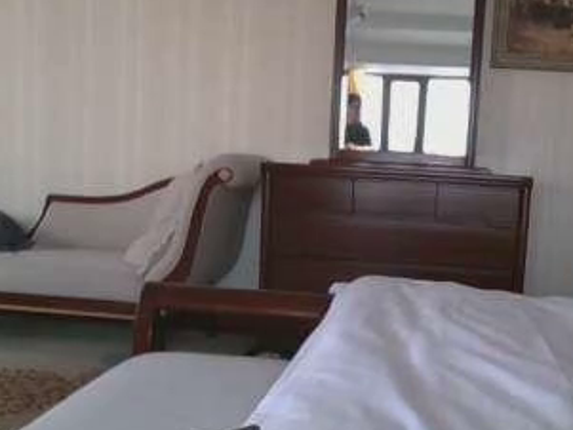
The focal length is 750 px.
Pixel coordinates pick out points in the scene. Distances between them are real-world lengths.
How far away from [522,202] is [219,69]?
161.8 cm

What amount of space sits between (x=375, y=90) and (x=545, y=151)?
2.836ft

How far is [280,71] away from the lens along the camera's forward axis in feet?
12.24

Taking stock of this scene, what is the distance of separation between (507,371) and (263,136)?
286.6 centimetres

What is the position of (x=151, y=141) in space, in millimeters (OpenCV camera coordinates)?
(-653, -356, 3877)

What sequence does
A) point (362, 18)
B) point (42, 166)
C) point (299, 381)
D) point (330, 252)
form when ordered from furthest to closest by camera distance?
point (42, 166) > point (362, 18) > point (330, 252) > point (299, 381)

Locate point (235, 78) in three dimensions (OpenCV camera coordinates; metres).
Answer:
(-0.237, -0.657, 3.776)

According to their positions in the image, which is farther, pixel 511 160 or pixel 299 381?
pixel 511 160

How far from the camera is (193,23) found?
3799 mm

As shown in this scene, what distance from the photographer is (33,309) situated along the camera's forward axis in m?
3.28

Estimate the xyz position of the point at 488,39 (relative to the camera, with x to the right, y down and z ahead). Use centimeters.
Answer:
(95.7, -83.4, 351.8)

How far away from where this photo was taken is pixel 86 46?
12.822 ft

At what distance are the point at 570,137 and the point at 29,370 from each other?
2.59 meters

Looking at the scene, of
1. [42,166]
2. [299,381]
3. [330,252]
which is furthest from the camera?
[42,166]

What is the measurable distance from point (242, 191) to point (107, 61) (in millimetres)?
1137

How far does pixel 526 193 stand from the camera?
308.9cm

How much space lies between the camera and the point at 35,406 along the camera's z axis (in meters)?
2.69

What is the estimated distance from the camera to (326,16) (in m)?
3.67

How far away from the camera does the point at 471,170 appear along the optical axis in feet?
10.52

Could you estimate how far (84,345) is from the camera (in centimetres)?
348.5

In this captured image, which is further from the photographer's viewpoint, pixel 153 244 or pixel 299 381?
pixel 153 244

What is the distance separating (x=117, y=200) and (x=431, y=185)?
1578 millimetres

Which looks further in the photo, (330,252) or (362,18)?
(362,18)
